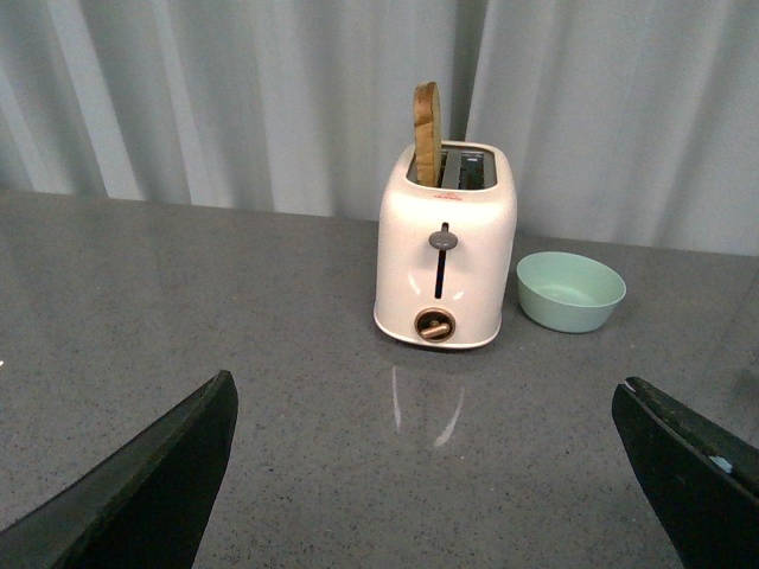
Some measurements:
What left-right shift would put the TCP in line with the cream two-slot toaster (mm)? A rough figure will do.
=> right 47 millimeters
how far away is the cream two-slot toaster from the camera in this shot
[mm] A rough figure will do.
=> around 390 millimeters
